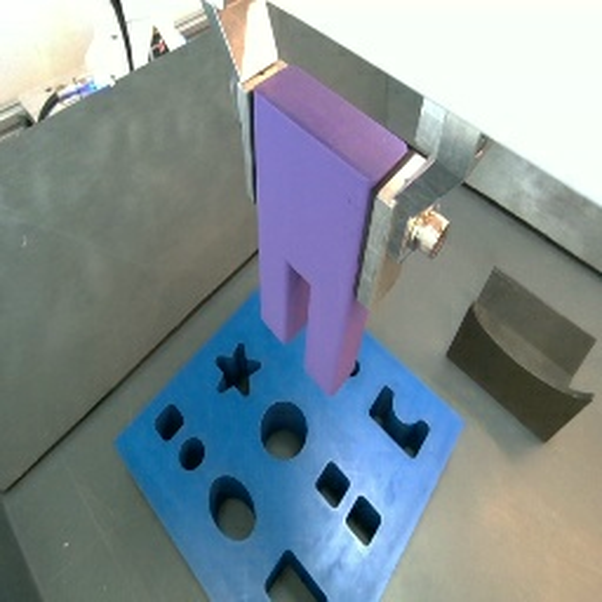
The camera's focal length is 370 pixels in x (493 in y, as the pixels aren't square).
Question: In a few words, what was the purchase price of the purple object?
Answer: The photo cannot show that.

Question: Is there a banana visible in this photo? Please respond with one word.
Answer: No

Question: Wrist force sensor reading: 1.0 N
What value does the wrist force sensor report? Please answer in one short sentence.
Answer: The wrist force sensor reports 1.0 N.

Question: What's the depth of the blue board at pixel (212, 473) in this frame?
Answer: about 12 in

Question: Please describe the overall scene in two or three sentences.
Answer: A gripper holds a purple, two-pronged piece above a blue board with cut-outs of various shapes, including a star and circles. A dark block with a curved recess rests on the grey surface to the right. Grey panels enclose the work area, and some equipment is visible beyond them at the upper left.

